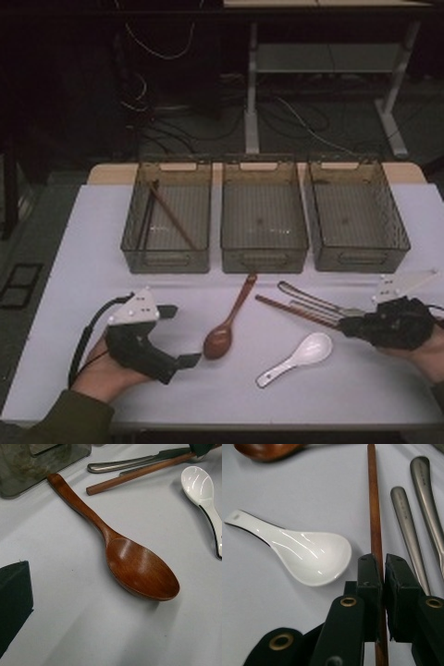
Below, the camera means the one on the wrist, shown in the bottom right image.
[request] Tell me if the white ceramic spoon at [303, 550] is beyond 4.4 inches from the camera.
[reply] yes
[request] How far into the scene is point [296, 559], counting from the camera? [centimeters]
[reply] 15.6 centimeters
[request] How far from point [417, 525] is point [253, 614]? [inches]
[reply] 5.5 inches
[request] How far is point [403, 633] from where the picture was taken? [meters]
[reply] 0.071 meters
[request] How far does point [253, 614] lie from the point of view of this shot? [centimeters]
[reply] 15.0 centimeters
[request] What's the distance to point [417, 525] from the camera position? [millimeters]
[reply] 151 millimeters
